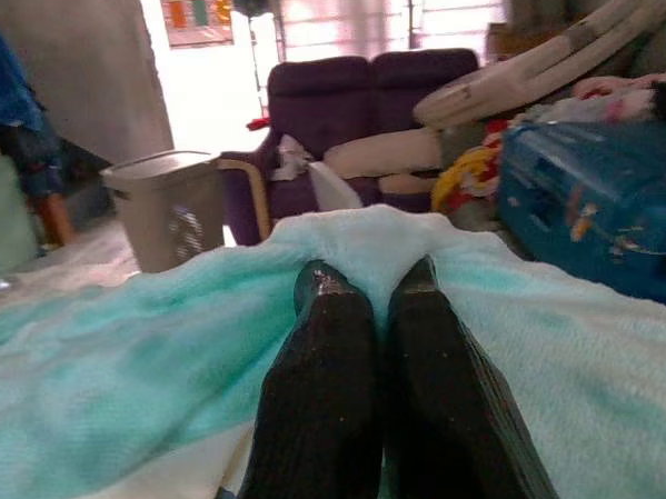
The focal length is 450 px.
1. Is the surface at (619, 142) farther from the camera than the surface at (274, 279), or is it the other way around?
The surface at (619, 142)
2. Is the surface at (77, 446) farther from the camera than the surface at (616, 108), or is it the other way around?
The surface at (616, 108)
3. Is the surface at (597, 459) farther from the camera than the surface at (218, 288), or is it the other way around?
The surface at (218, 288)
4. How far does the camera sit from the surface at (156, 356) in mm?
Approx. 108 millimeters
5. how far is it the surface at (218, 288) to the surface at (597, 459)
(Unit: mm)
Approx. 87 millimeters
